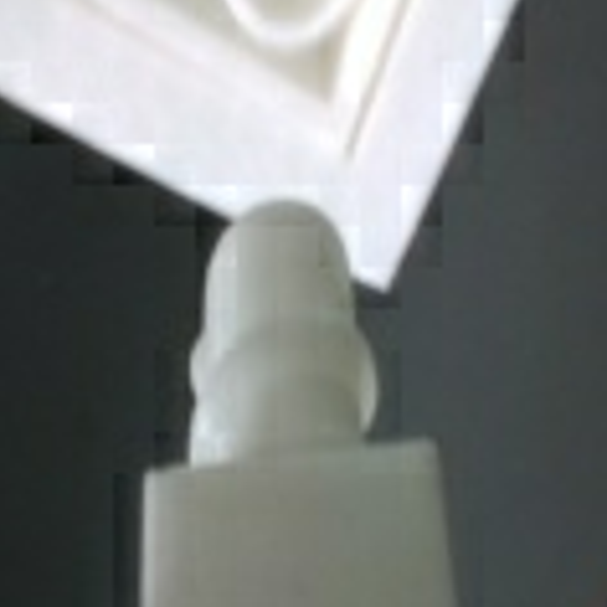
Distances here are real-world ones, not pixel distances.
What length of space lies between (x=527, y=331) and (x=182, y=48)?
131 mm

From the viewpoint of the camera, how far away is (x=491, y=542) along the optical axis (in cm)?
30.2

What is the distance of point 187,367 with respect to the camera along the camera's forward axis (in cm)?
26.2

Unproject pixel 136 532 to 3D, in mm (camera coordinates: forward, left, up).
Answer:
(295, 62, -48)

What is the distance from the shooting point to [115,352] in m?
0.258

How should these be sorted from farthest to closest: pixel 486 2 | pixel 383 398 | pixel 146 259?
pixel 383 398 → pixel 146 259 → pixel 486 2

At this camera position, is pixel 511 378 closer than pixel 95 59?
No

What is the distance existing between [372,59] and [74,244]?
0.103m

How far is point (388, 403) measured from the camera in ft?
0.891

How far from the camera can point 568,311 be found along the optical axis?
0.843 ft

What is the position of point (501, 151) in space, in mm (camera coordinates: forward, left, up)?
(232, -55, 23)

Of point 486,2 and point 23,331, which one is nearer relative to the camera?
point 486,2

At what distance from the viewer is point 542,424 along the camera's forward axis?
277 millimetres

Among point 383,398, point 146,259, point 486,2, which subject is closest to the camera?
point 486,2

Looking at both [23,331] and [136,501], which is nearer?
[23,331]

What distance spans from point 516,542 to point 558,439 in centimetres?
3.3

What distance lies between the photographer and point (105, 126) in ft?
0.614

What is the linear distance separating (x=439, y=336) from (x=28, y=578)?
165 mm

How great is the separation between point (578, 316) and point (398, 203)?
87 millimetres

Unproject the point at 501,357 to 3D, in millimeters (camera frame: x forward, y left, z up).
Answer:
(264, -63, -10)

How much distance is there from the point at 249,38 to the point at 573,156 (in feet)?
0.331

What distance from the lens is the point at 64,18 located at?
0.578ft

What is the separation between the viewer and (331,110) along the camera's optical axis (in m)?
0.188
